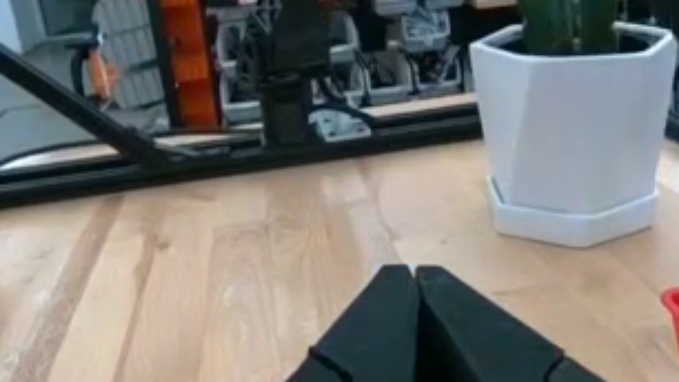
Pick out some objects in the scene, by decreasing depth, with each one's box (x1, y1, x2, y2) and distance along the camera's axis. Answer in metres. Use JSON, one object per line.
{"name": "gray storage bin", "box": [359, 49, 415, 107], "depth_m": 2.553}
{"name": "gray storage bin", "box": [391, 9, 450, 53], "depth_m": 2.403}
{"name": "white plant pot", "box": [470, 24, 677, 247], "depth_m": 0.484}

